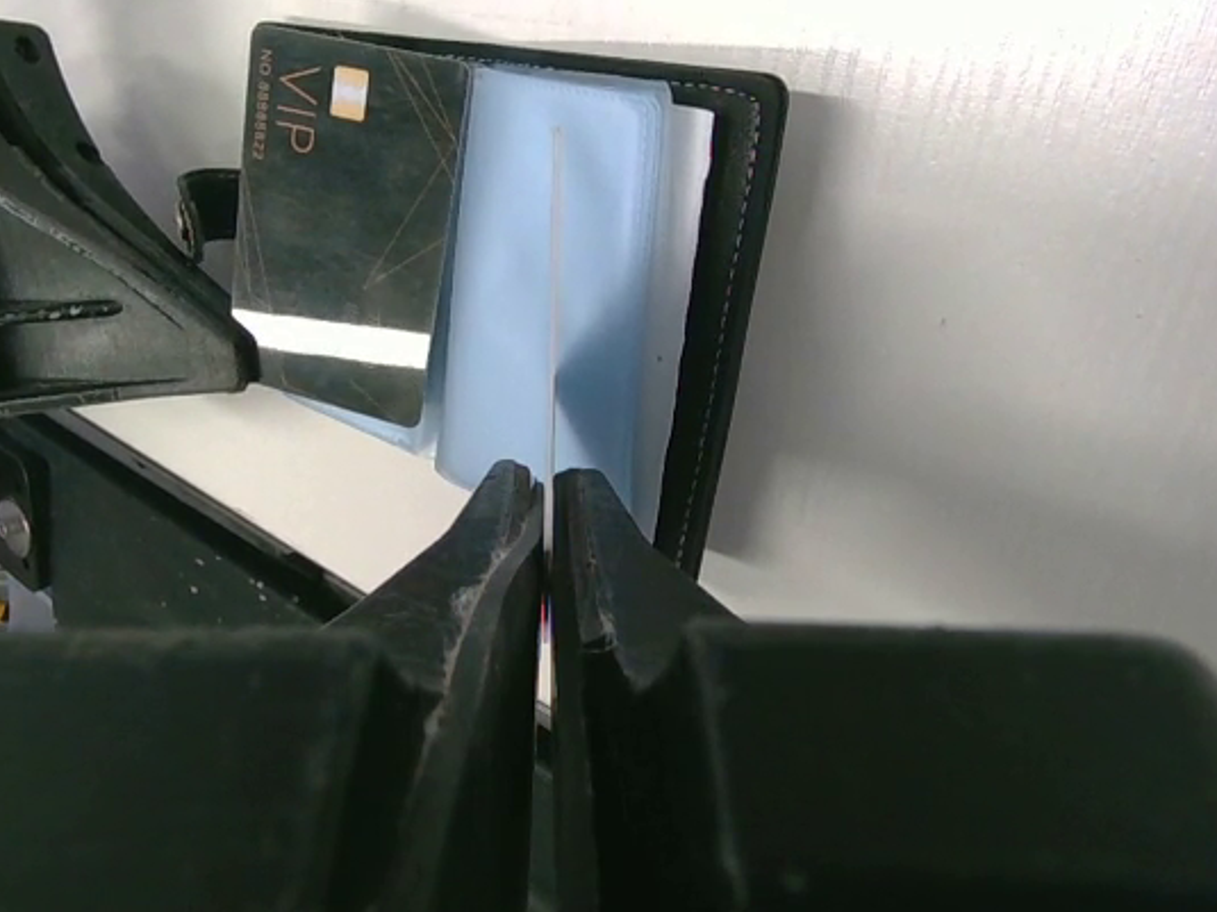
- What's the range from the camera to the black card, in cm?
= 19.4
- From the image, estimate how long the black card really is. Answer in cm.
= 8.4
